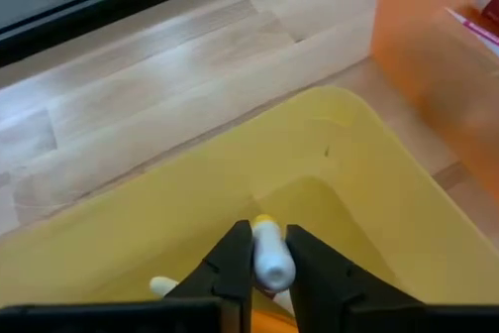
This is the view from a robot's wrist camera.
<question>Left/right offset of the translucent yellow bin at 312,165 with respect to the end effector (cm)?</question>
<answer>Probably 3.2 centimeters to the right.</answer>
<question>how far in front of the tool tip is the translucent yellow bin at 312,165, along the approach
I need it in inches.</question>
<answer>Estimated 3.7 inches.</answer>
